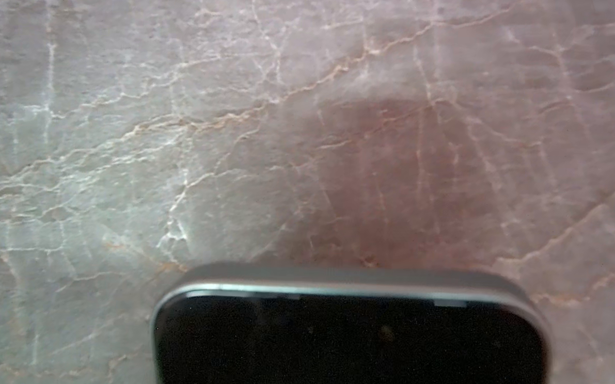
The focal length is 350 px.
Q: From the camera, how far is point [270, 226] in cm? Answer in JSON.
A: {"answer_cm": 11.6}
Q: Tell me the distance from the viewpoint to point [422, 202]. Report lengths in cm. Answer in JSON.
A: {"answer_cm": 11.1}
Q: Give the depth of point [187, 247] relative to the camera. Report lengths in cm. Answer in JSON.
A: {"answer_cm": 11.9}
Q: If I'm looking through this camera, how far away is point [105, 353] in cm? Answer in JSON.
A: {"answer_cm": 12.0}
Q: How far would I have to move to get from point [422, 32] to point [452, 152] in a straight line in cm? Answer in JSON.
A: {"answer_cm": 4.0}
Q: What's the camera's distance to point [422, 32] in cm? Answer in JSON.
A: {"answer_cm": 11.4}
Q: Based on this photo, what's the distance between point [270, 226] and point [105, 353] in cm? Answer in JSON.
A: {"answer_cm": 6.5}
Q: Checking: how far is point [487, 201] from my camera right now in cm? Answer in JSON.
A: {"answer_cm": 10.9}
